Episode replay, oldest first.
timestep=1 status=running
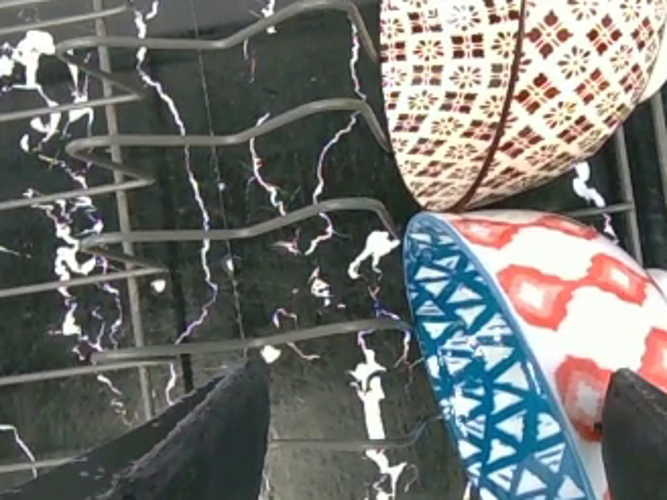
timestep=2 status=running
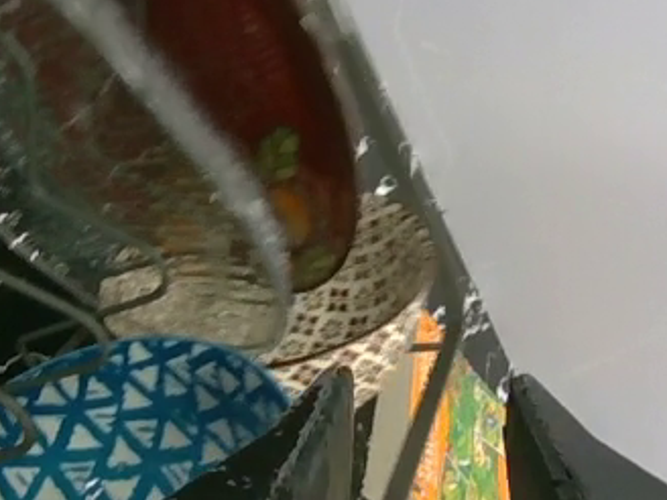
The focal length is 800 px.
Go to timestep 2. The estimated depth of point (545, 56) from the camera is 549 millimeters.
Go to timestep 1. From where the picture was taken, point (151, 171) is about 309 millimeters away.
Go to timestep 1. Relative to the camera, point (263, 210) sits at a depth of 300 millimeters.
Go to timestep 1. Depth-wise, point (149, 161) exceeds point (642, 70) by 129 millimeters.
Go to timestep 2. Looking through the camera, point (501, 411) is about 592 millimeters away.
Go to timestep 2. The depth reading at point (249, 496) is 87 millimeters.
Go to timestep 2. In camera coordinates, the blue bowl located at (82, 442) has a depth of 242 millimeters.
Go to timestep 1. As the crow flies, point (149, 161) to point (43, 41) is 63 millimeters.
